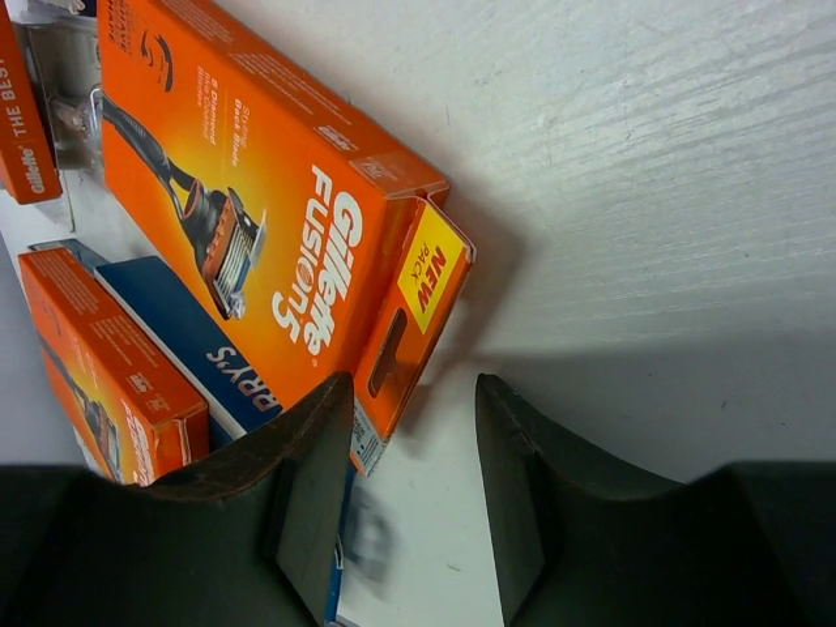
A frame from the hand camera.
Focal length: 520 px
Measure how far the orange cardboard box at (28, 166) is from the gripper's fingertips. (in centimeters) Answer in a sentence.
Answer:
The separation between the fingertips and the orange cardboard box at (28, 166) measures 29.6 centimetres.
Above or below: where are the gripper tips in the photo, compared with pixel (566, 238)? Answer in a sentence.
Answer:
In the photo, the gripper tips are below pixel (566, 238).
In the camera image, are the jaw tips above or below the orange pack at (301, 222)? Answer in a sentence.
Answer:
In the camera image, the jaw tips are below the orange pack at (301, 222).
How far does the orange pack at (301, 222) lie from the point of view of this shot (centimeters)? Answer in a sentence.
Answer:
Measured from the camera, the orange pack at (301, 222) is 15.3 centimetres away.
